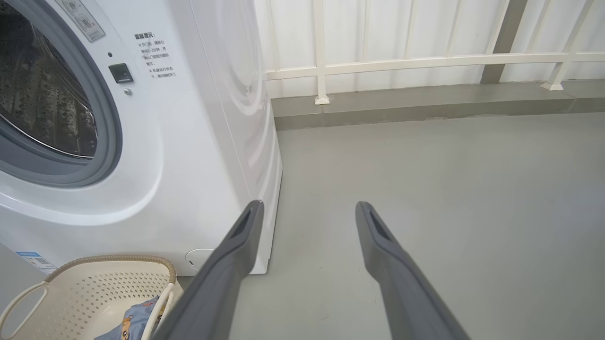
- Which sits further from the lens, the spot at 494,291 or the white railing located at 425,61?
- The white railing located at 425,61.
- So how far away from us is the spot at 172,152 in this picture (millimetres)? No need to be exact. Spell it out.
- Three hundred twenty-two millimetres.
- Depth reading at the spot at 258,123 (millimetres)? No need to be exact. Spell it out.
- Five hundred twenty-nine millimetres.
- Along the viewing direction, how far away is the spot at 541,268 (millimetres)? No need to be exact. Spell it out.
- Four hundred sixty-two millimetres.
